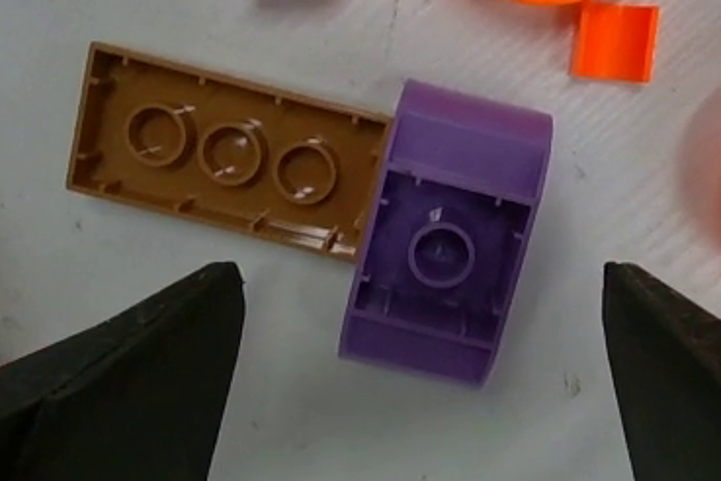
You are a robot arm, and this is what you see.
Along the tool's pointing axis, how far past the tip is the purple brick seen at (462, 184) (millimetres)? around 13 millimetres
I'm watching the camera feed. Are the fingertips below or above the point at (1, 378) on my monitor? above
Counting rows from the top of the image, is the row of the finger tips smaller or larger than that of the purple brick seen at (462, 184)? larger
